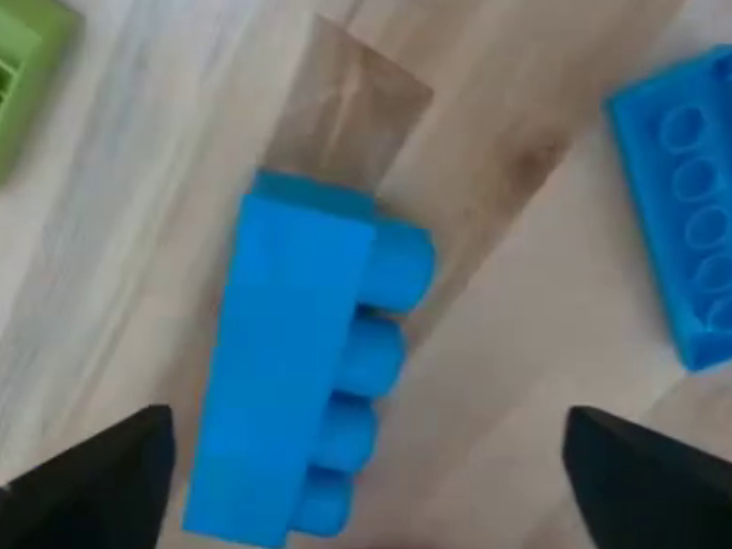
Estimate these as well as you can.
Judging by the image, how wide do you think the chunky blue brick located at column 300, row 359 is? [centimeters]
5.7 centimeters

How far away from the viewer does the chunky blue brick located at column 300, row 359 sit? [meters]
0.186 meters

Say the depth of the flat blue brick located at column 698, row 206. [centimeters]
17.9 centimeters

